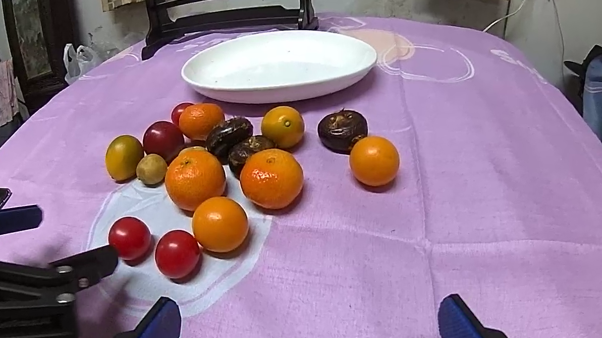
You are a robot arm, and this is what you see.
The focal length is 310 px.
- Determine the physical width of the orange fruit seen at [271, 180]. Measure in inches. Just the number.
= 1.7
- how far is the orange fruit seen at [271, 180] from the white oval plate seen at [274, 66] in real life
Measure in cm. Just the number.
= 28.0
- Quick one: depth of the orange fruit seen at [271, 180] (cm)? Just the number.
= 20.3
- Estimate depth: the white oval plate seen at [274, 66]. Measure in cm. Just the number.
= 41.0
